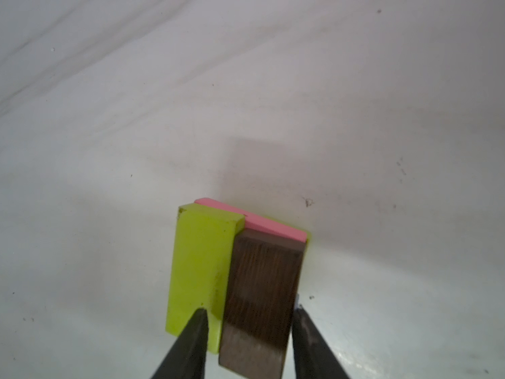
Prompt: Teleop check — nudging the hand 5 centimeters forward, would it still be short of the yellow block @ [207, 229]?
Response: no

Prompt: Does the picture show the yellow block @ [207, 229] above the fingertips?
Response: yes

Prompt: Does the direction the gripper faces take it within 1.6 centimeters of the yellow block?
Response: no

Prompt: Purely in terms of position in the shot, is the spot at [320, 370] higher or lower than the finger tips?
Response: lower

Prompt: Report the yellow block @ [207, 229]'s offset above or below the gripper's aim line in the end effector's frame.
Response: 2.7 centimeters up

